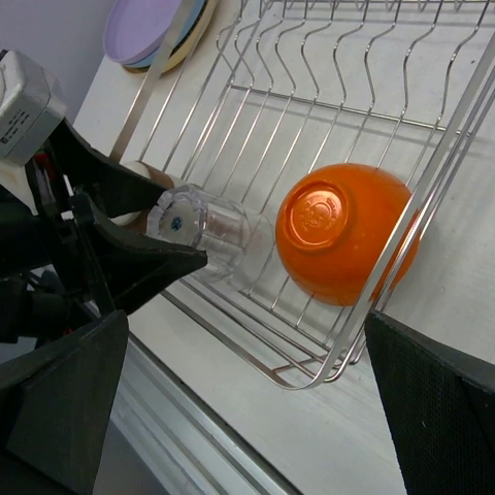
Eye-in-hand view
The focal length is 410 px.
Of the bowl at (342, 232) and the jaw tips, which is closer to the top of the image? the bowl at (342, 232)
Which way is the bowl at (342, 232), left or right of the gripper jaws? right
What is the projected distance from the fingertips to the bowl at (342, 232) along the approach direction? ~104 millimetres
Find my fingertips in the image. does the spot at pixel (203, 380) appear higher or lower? lower
